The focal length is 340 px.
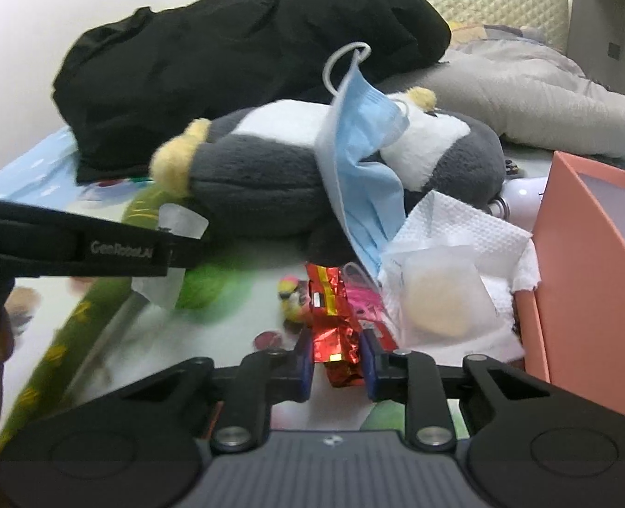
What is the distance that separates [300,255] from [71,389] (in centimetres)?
21.5

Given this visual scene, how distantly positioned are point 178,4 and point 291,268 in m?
2.120

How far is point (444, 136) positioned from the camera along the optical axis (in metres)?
0.260

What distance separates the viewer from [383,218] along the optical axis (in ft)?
0.830

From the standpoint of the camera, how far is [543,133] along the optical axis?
432mm

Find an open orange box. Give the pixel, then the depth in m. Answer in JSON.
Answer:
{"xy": [607, 269], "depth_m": 0.117}

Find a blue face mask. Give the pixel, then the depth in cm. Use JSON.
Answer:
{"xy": [359, 167], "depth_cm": 22.8}

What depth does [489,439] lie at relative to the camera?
5.0 cm

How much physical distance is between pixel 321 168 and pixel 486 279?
150 mm

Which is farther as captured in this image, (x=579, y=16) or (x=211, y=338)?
(x=579, y=16)

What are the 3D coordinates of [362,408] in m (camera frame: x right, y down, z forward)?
(0.028, 0.090, 0.184)

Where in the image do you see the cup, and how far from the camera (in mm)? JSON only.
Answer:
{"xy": [180, 220], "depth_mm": 200}

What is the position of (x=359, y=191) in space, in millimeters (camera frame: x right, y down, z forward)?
(32, -43, 234)

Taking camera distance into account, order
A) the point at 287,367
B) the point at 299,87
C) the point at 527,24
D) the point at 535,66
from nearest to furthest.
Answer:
the point at 287,367, the point at 299,87, the point at 535,66, the point at 527,24

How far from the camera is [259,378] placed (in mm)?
82

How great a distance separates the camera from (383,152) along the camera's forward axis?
26.5cm

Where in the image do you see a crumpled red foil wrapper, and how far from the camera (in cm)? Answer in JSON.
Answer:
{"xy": [333, 330], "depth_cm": 13.7}

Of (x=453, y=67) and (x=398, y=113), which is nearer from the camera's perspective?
(x=398, y=113)

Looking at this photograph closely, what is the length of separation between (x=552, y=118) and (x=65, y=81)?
0.780 metres

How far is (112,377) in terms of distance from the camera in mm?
198

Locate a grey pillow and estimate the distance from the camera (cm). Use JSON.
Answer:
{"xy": [560, 103], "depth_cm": 40.0}

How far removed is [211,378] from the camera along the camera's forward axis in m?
0.086
